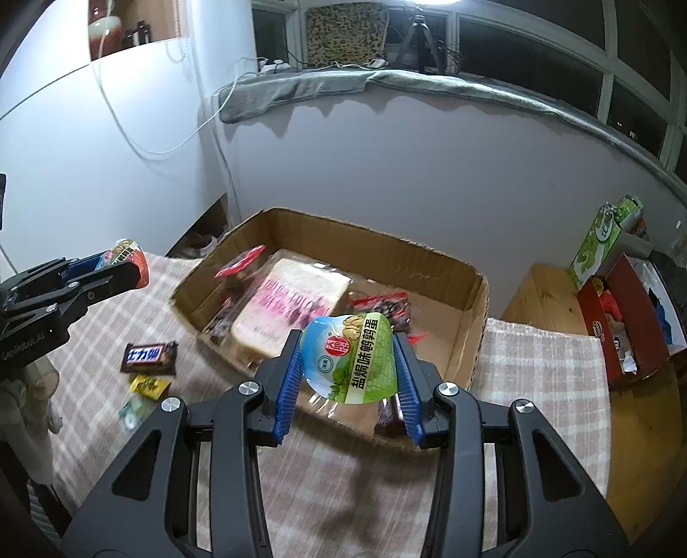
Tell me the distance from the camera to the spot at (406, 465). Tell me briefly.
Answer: Around 16.3 cm.
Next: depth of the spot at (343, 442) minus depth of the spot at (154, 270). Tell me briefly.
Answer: -15.0 cm.
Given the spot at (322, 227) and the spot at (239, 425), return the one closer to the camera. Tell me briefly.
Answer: The spot at (239, 425) is in front.
